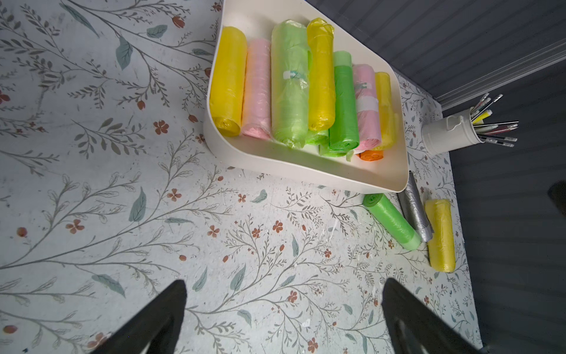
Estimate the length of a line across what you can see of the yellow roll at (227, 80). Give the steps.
True size ≈ 4.0 cm
Opposite edges: (212, 80), (244, 82)
Apparent size = √((244 - 212)² + (82 - 80)²) = 32 px
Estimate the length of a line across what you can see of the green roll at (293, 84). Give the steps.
True size ≈ 4.8 cm
Opposite edges: (271, 84), (308, 84)
Apparent size = 308 - 271 = 37 px
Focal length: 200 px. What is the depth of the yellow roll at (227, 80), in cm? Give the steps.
Depth = focal length × true size / apparent size = 200 × 4.0 / 32 = 25.0 cm
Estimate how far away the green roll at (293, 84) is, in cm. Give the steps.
Depth = focal length × true size / apparent size = 200 × 4.8 / 37 = 25.9 cm
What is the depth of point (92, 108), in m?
0.21
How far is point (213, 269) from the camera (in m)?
0.24
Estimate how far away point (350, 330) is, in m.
0.33
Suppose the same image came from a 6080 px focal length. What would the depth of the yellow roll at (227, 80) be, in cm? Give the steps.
Depth = focal length × true size / apparent size = 6080 × 4.0 / 32 = 760.0 cm
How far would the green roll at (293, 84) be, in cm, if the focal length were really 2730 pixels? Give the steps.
Depth = focal length × true size / apparent size = 2730 × 4.8 / 37 = 354.2 cm
